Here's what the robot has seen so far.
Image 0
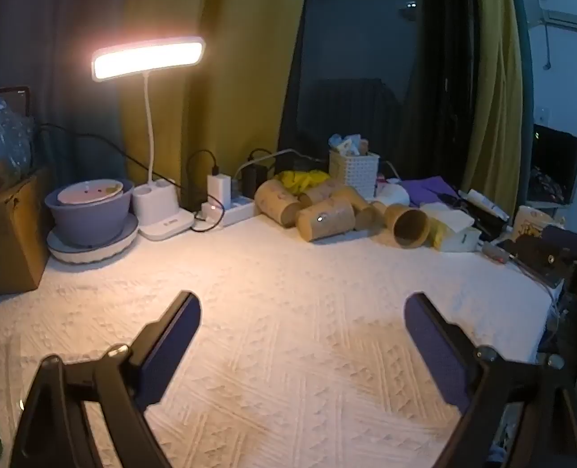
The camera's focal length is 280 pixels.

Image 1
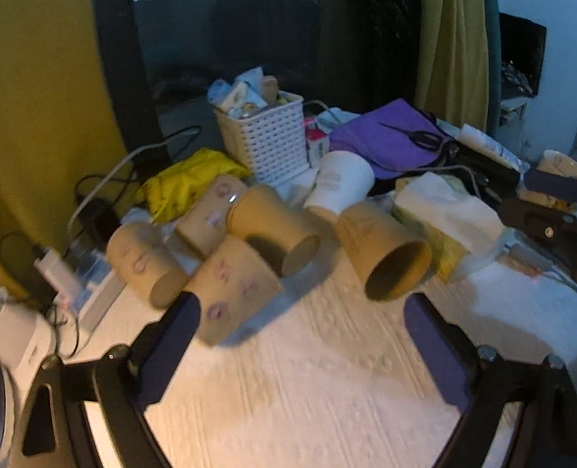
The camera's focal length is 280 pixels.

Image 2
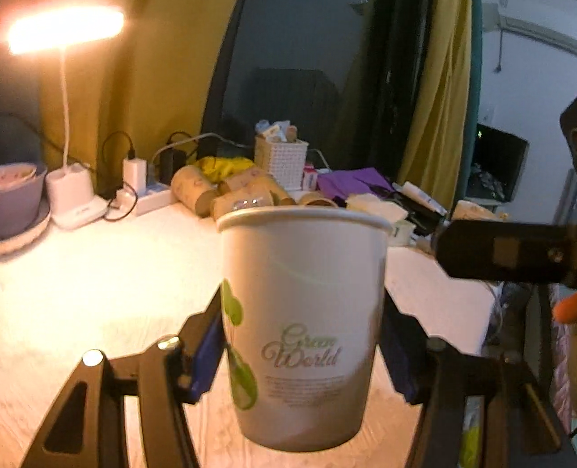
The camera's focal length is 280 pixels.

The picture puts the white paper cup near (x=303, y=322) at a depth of 7.6 cm.
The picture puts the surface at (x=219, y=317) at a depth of 9.8 cm.
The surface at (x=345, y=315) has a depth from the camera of 7.7 cm.
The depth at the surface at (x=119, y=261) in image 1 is 24.6 cm.
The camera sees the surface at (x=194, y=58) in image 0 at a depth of 30.3 cm.
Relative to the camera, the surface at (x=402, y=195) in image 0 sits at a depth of 54.0 cm.
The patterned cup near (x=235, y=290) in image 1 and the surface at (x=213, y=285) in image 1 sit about 1.8 cm from each other.
